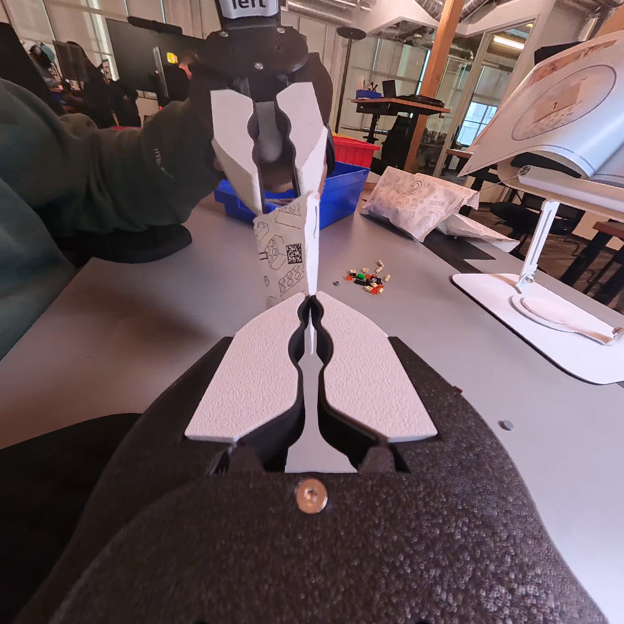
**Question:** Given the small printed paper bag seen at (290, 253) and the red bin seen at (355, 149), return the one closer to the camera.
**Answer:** small printed paper bag

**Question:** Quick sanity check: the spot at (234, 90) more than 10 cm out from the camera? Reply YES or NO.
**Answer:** YES

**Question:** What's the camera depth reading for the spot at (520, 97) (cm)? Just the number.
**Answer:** 34.5

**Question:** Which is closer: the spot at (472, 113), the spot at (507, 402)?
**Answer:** spot at (507, 402)

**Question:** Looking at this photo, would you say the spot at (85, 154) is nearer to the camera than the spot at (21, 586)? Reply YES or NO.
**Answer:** NO

